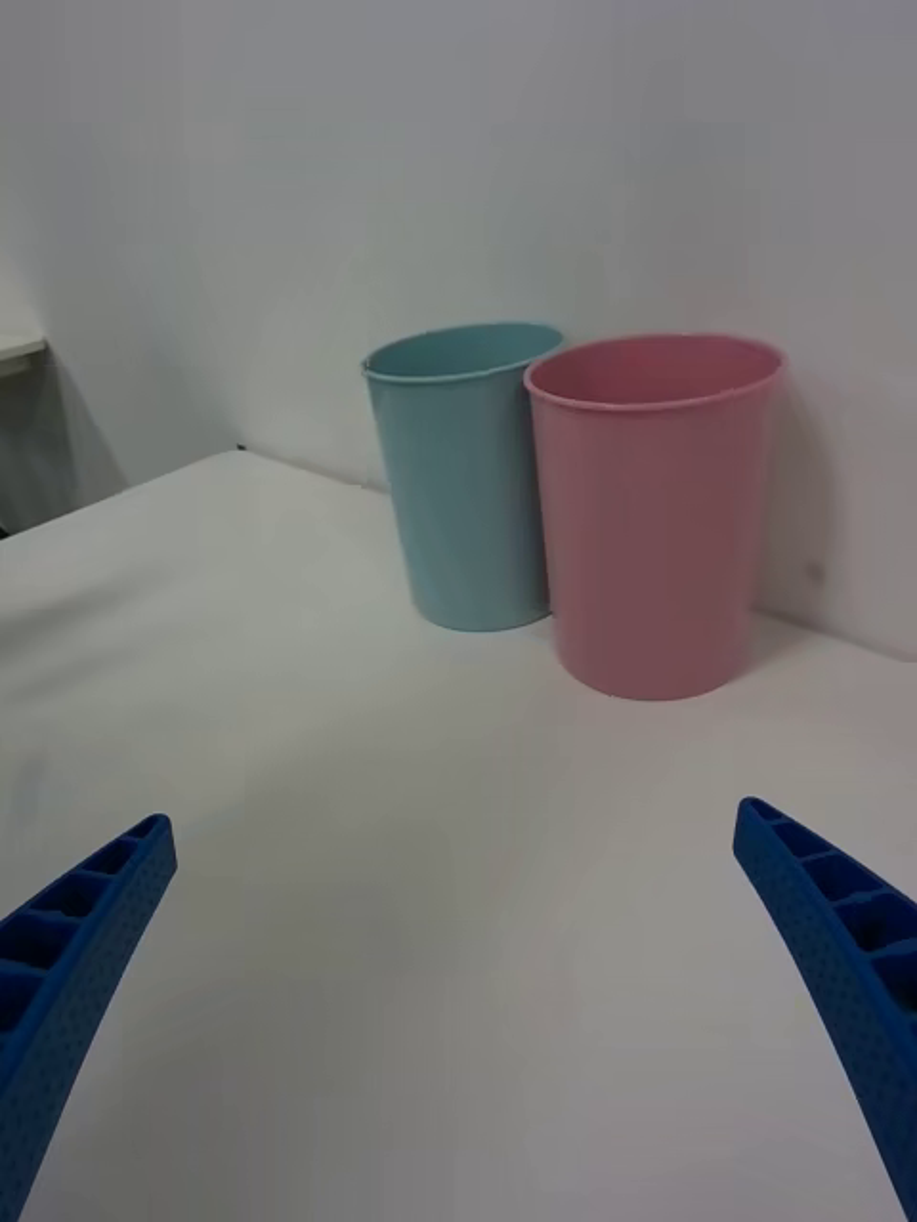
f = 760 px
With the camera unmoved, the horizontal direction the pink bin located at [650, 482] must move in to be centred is left.
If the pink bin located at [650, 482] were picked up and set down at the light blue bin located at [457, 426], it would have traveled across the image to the left.
